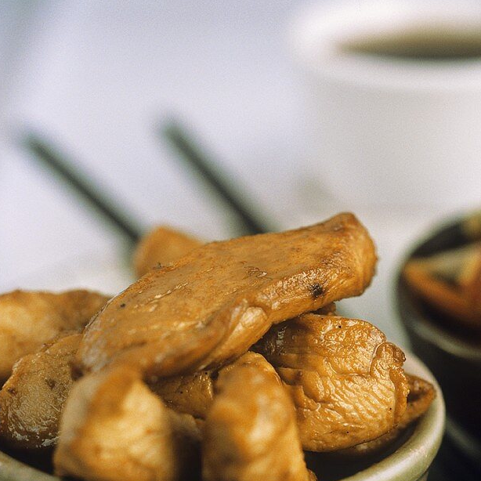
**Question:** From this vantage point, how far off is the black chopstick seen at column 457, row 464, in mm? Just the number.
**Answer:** 342

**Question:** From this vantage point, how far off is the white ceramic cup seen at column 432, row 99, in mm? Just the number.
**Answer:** 481

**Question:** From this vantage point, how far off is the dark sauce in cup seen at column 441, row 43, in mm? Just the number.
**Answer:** 550

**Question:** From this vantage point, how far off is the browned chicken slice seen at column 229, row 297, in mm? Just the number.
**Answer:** 275

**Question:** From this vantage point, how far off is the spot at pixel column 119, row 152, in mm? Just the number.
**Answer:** 599

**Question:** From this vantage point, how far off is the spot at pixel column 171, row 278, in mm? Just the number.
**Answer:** 283

